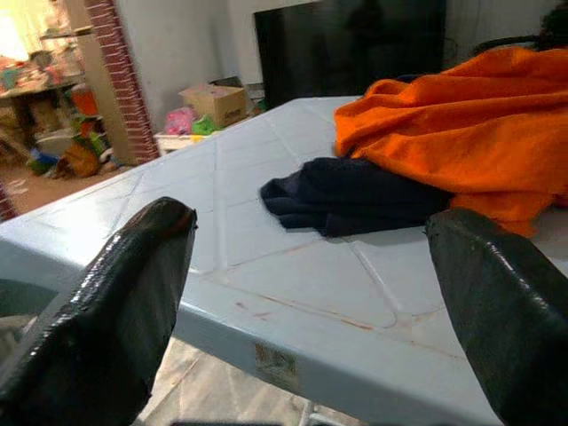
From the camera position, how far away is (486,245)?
75 millimetres

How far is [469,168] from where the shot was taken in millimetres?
280

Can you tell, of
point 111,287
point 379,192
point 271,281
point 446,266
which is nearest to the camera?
point 111,287

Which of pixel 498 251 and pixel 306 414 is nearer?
pixel 498 251

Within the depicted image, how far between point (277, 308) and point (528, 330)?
0.189 metres

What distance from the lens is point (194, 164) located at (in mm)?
554

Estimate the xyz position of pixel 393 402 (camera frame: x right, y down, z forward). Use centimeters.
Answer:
(5.6, 9.8, 18.1)

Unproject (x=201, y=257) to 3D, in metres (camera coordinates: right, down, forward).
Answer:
(-0.070, 0.041, 0.307)

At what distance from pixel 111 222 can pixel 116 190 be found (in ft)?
0.348

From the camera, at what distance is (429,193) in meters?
0.300

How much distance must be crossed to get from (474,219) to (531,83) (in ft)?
1.016

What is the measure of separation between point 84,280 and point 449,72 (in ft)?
1.231

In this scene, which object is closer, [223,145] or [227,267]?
[227,267]

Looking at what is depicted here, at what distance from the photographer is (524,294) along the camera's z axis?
0.063 metres

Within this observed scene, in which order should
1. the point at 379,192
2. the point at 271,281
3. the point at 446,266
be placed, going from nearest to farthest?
the point at 446,266
the point at 271,281
the point at 379,192

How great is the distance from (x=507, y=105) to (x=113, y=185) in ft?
1.574

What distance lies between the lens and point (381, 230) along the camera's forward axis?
0.302 metres

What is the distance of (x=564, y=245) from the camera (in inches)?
10.18

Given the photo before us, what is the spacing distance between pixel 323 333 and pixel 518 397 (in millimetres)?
156

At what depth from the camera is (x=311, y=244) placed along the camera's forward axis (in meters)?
0.301

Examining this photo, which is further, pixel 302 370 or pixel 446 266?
pixel 302 370

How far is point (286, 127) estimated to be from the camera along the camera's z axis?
2.287 feet

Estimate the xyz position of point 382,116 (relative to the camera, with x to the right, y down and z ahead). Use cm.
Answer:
(10.3, -9.6, 37.4)
